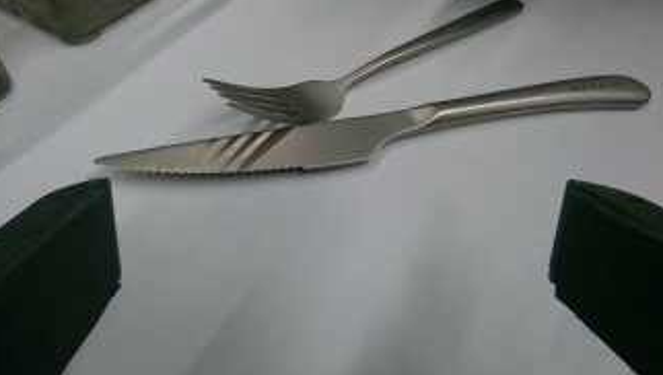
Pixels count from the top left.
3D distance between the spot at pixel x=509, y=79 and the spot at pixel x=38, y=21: 8.4 inches
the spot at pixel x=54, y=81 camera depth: 6.8 inches
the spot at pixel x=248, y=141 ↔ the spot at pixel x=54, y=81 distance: 3.6 inches
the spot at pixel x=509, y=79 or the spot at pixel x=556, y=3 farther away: The spot at pixel x=556, y=3
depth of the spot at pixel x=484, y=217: 6.1 inches
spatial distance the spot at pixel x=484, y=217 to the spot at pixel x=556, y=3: 6.5 inches
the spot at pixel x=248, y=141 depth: 6.2 inches
